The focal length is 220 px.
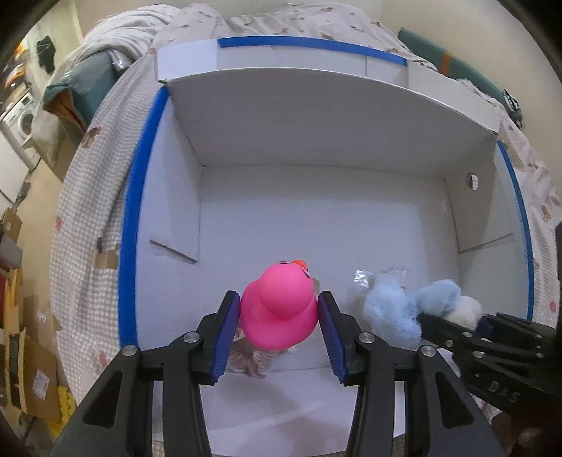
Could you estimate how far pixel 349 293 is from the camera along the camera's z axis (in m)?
0.20

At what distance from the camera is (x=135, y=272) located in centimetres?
9.1

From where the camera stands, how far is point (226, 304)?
10.2 cm

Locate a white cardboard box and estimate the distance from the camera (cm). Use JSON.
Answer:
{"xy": [316, 211], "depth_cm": 21.7}

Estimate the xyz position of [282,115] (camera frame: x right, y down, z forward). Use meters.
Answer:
(0.003, -0.100, 0.156)

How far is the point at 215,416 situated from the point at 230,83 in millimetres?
278

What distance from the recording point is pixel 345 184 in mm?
226

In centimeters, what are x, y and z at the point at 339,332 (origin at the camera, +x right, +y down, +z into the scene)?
(2.5, 3.8, 8.1)

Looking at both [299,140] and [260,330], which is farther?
[299,140]

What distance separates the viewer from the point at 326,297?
0.11 meters

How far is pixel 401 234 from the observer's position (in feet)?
0.71

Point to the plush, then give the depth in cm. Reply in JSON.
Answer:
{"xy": [422, 306], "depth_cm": 12.3}

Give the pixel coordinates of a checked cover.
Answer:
[88, 211]

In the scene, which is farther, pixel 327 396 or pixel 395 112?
pixel 327 396

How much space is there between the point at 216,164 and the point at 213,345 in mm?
197

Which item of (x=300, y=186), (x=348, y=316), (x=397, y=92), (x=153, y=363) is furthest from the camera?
(x=300, y=186)

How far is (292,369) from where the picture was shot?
0.583 ft

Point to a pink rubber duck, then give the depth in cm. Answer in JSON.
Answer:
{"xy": [279, 309], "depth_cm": 9.7}

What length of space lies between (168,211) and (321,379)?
0.20 meters

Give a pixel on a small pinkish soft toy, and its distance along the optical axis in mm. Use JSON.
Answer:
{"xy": [251, 359], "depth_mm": 167}

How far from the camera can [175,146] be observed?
142 millimetres

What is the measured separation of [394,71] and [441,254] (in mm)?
326
